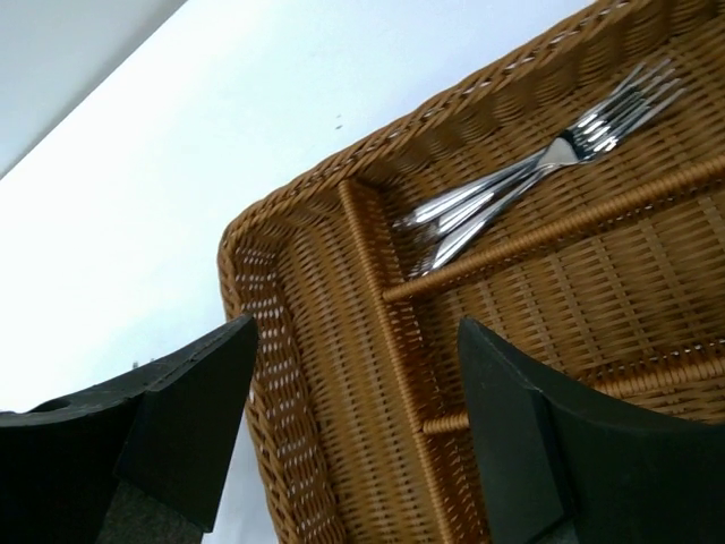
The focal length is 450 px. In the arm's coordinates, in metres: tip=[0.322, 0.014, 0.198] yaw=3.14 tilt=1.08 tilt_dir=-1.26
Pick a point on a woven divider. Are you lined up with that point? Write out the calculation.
Woven divider: pixel (600, 274)
Spot straight below the gripper: (495, 324)
Error right in the picture ≈ 0.066 m
Error up in the picture ≈ 0.030 m
Picture right, in the arm's axes = (cos(yaw), sin(yaw)) = (cos(3.14), sin(3.14)) = (-1.000, 0.002)
Picture up, in the arm's axes = (-sin(yaw), cos(yaw)) = (-0.002, -1.000)
Move = error right · picture right + error up · picture up = 0.066 · (-1.000, 0.002) + 0.030 · (-0.002, -1.000) = (-0.066, -0.030) m
Goal = tip + move = (0.322, 0.014) + (-0.066, -0.030) = (0.256, -0.016) m
Distance to move = √((-0.066)² + (-0.030)²) = 0.072 m
Lined up (within 0.02 m)? 0.072 ≥ 0.02, so no
